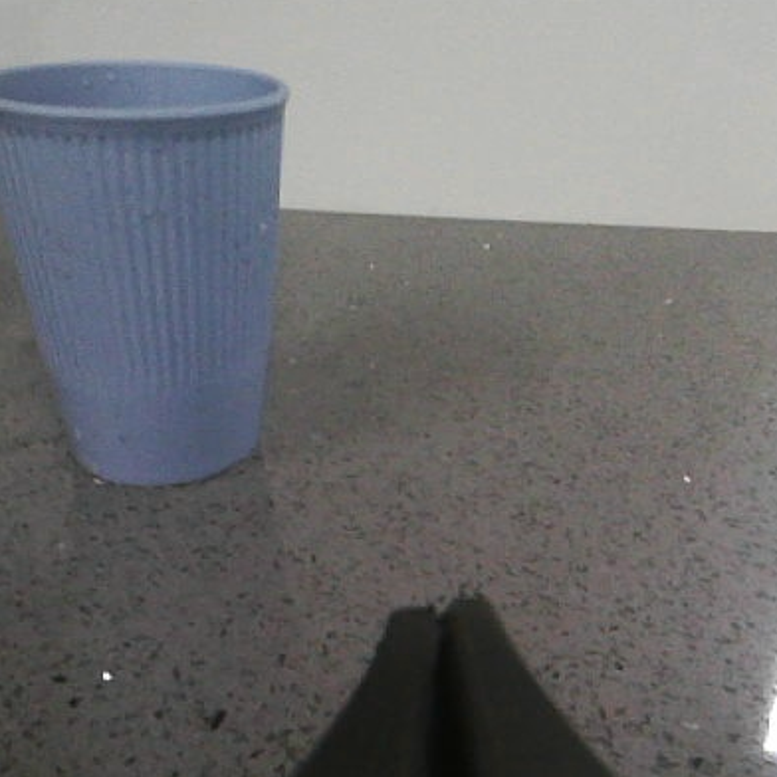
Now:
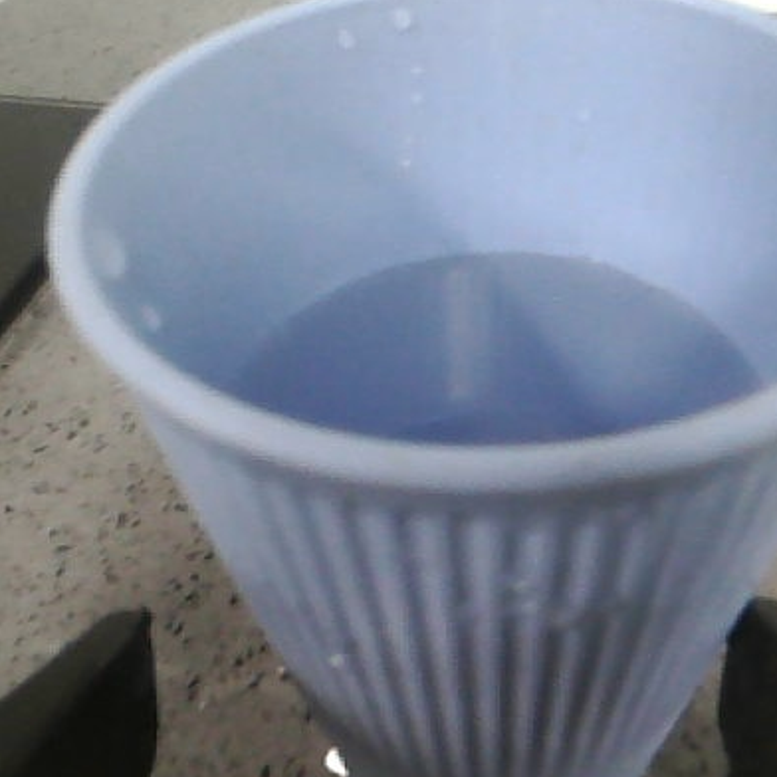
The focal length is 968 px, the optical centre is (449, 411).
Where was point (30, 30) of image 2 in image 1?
out of view
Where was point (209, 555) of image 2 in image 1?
[2, 406]
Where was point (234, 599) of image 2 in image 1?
[17, 420]
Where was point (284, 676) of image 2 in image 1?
[45, 444]
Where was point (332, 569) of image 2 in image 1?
[59, 185]
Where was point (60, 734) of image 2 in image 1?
on the gripper
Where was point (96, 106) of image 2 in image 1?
out of view
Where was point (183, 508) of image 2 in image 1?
out of view
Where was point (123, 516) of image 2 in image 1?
out of view
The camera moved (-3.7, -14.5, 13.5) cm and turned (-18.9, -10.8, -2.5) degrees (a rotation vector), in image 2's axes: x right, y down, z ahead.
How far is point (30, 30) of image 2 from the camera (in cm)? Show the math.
Same point in image 1: out of view, so can't triangulate
Depth ≈ 36.2 cm
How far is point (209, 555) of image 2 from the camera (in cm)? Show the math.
Same point in image 1: (2, 406)
Lens distortion: small
Without the rotation = (2, 406) rotated by (18.9, 10.8, 2.5) degrees = (197, 69)
Disparity in y = 69 − 555 = -486 px
Pixels from centre = 69 − 411 = -342 px
Depth = (focal length × move down − pixels from centre × move ahead) / disparity = (968 × (-14.5) − (-342) × 13.5) / (-486) = (-14036 − (-4617)) / (-486) = -9419 / (-486) = 19.4 cm
